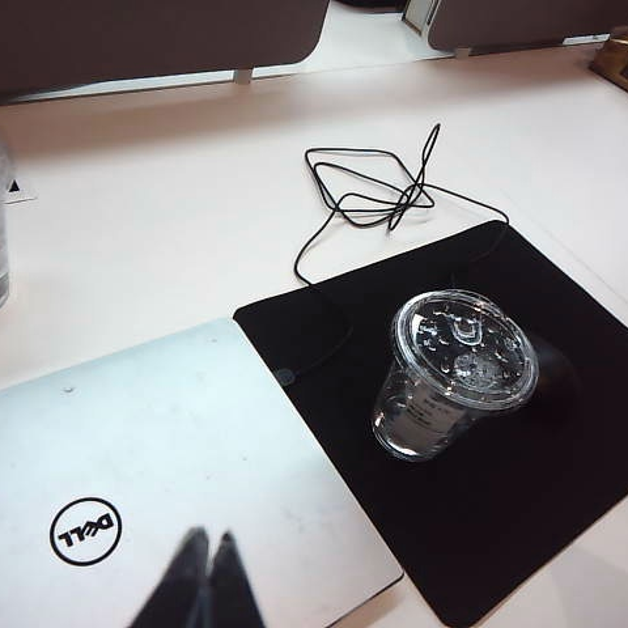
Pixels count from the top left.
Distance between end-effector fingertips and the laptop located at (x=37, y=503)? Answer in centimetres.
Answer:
30.2 centimetres
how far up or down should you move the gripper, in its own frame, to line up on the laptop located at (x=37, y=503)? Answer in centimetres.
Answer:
down: 19.2 centimetres
